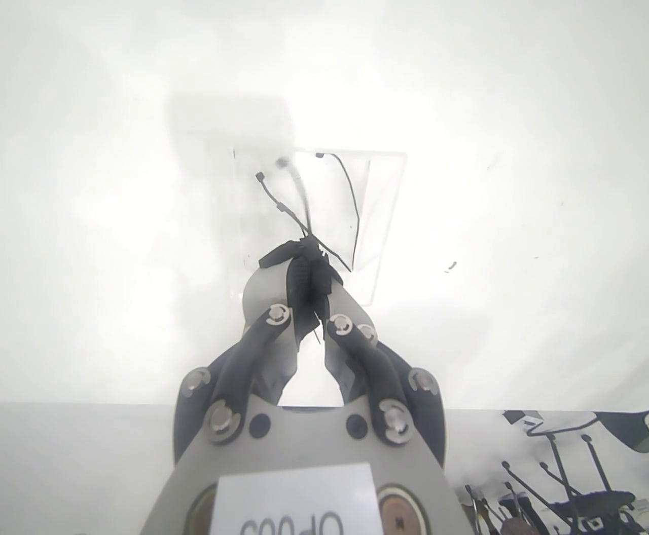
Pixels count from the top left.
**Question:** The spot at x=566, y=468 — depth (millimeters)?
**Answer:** 2209 millimetres

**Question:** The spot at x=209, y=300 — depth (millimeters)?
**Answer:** 188 millimetres

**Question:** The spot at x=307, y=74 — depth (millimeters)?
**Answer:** 124 millimetres

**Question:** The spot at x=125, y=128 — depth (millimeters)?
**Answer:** 127 millimetres

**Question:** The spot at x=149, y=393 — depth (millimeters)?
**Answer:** 235 millimetres

